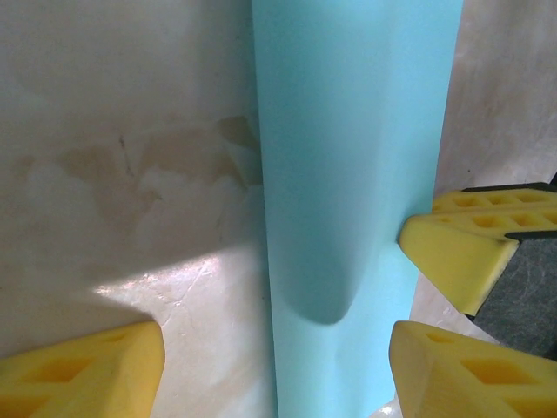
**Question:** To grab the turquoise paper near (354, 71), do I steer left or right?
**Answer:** right

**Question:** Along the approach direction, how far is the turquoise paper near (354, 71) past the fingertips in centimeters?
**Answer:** about 2.7 centimeters

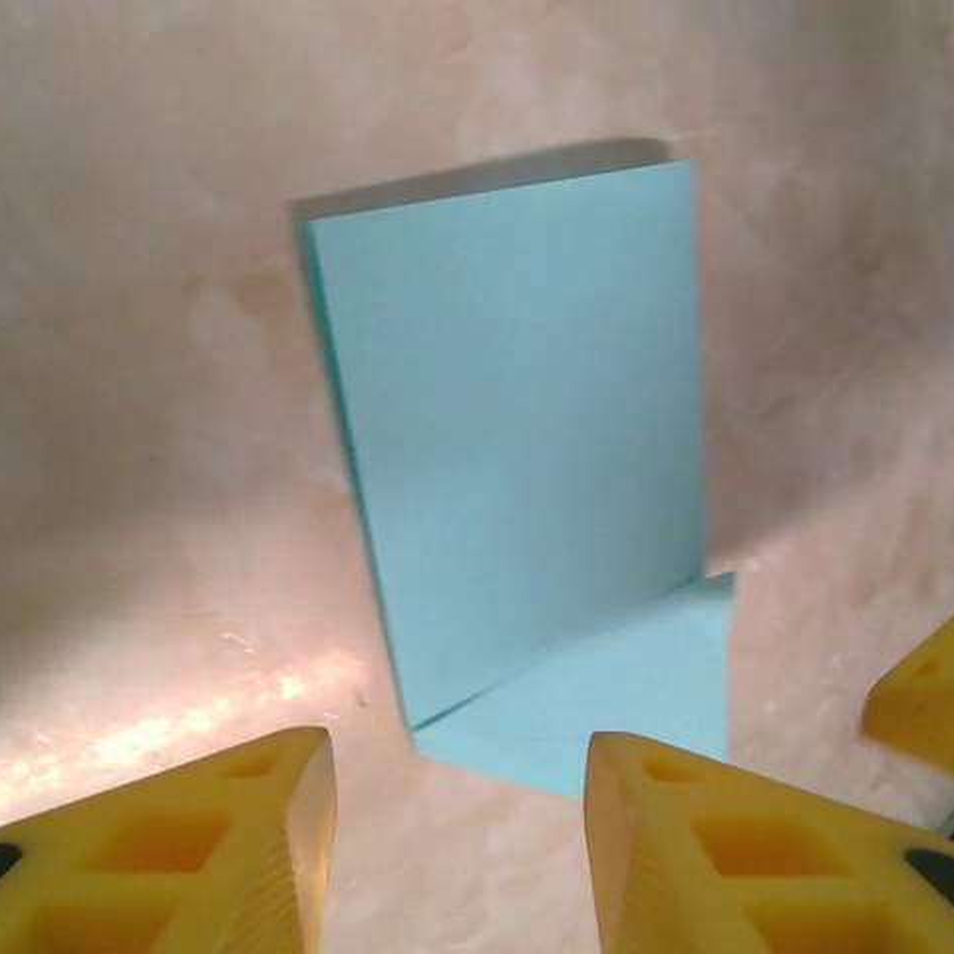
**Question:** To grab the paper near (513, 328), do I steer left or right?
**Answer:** right

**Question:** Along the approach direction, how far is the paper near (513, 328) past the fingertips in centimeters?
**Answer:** about 8.1 centimeters

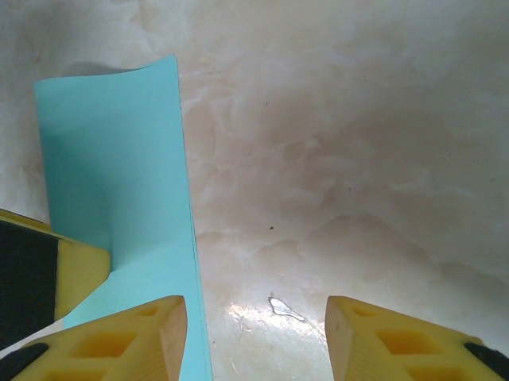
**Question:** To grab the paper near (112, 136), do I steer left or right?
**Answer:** left

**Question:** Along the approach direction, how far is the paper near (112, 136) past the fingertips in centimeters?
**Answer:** about 10.6 centimeters

